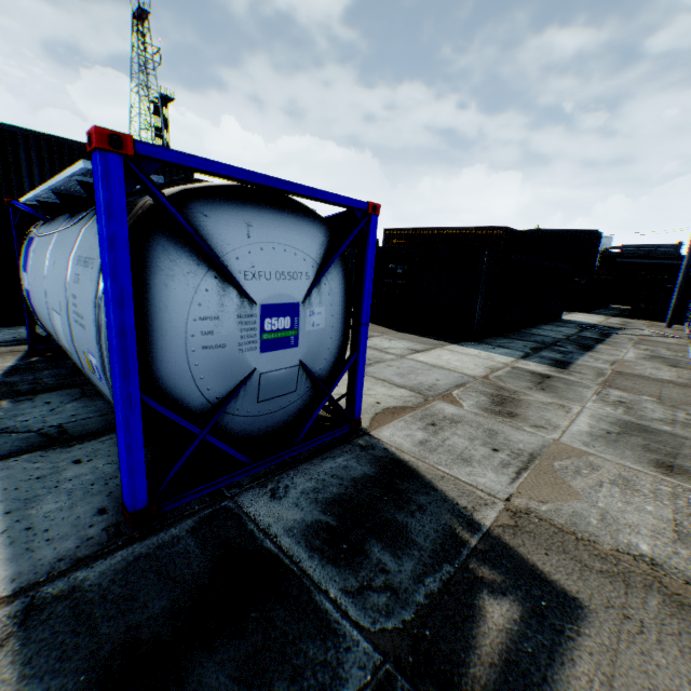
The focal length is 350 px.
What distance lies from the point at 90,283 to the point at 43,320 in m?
3.89

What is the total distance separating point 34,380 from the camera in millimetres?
5797

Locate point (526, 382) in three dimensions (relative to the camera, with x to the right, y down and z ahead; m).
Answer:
(3.98, 0.82, 7.60)

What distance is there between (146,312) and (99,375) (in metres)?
0.99

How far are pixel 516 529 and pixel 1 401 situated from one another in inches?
269

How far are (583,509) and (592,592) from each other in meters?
1.12

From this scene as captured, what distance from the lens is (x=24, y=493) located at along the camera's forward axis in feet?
10.5

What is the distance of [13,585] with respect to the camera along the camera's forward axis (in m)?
2.35

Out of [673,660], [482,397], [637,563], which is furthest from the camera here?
[482,397]

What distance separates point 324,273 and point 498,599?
3.28 m

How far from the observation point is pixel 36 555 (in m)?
2.58

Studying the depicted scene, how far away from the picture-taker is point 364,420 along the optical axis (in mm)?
5199

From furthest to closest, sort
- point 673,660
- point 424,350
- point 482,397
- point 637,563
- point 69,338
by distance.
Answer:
point 424,350, point 482,397, point 69,338, point 637,563, point 673,660

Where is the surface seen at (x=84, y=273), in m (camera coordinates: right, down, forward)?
(-2.46, -0.68, 3.26)

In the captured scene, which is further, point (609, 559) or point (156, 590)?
point (609, 559)

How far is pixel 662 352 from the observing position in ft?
39.8

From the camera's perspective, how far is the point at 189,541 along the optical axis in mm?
2807

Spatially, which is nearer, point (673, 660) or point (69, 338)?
point (673, 660)

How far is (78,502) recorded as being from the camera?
3.14m

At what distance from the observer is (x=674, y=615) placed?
2.47 m

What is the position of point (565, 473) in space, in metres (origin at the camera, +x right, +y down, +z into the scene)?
(2.66, 1.55, 4.18)

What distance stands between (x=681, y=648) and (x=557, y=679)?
3.19 feet

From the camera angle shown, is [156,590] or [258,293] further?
[258,293]
